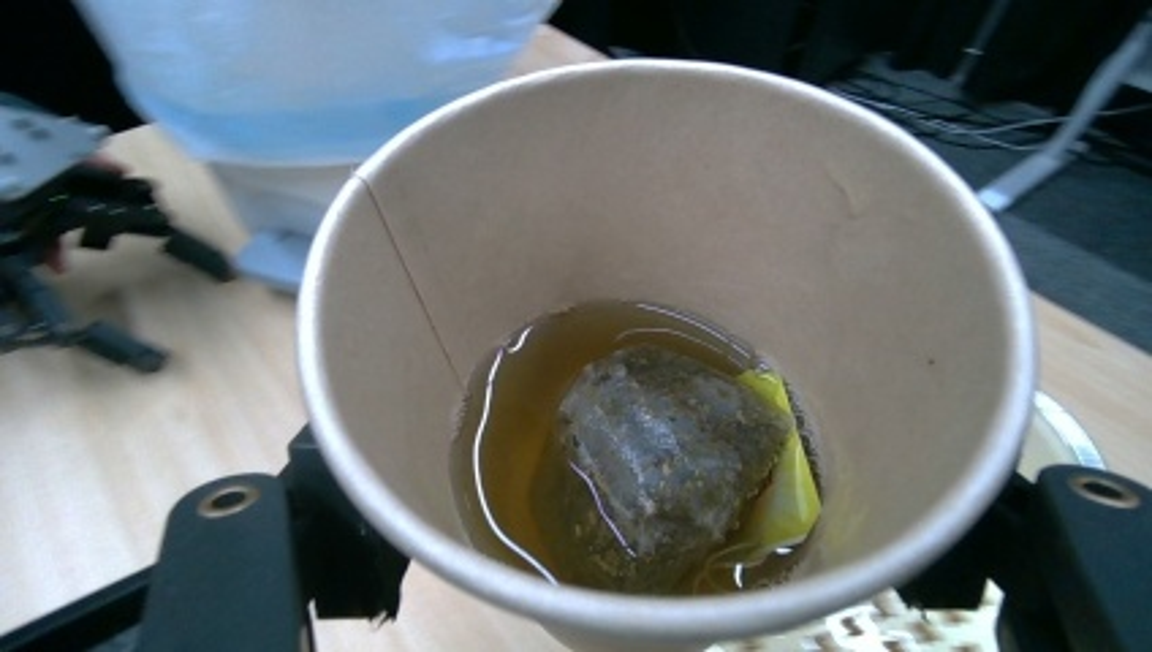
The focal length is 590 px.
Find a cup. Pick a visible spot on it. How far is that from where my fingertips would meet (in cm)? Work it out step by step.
Where the fingertips would meet: pixel (621, 360), depth ≈ 11.2 cm
Cup: pixel (688, 186), depth ≈ 11.4 cm
Ahead = object depth - fingertip depth = 11.4 - 11.2 = 0.2 cm
Right of the fingertips ≈ 1.3 cm
Down from the fingertips ≈ -3.3 cm
Straight-line distance = sqrt(ahead^2 + right^2 + down^2) = sqrt(0.2^2 + 1.3^2 + (-3.3)^2) = 3.6 cm
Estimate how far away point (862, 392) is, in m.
0.10
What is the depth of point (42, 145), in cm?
31.1
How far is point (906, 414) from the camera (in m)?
0.08
